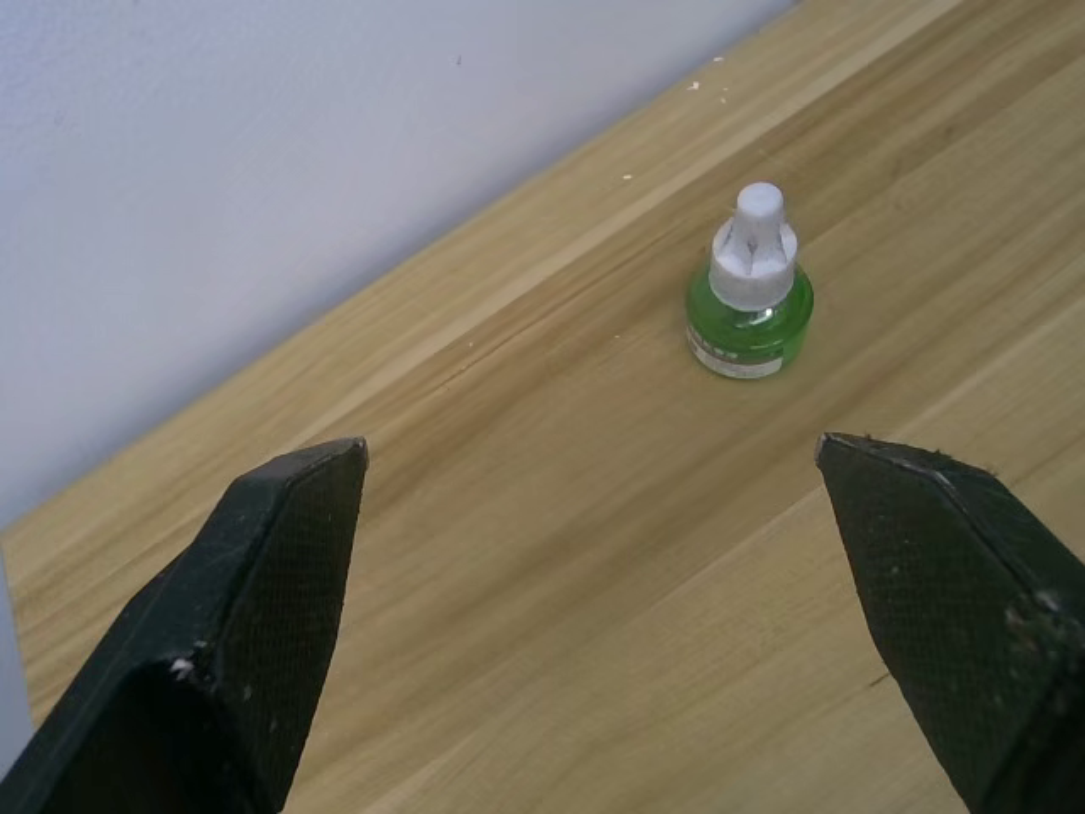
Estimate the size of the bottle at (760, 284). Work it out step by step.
Physical size ≈ 6.2 cm
Opposite edges: (717, 372), (790, 227)
Size in the image = sqrt((790 - 717)^2 + (372 - 227)^2) = 162 px
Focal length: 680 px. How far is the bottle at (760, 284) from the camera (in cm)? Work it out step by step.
Depth = focal length * physical size / size in the image = 680 * 6.2 / 162 = 26.0 cm
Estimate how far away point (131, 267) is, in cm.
30.6
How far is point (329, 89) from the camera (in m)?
0.299
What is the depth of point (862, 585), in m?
0.089
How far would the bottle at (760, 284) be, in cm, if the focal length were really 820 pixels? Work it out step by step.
Depth = focal length * physical size / size in the image = 820 * 6.2 / 162 = 31.4 cm
